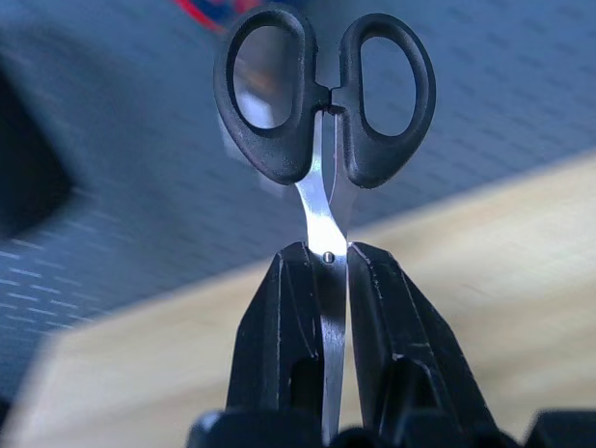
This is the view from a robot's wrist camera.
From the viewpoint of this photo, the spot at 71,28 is 9.9 inches away.
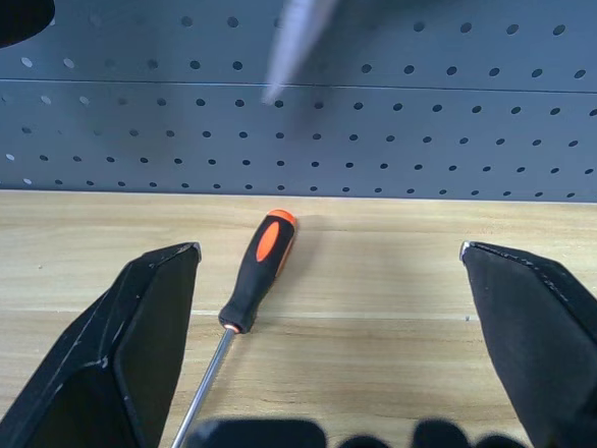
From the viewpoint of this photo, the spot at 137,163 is 12.6 inches away.
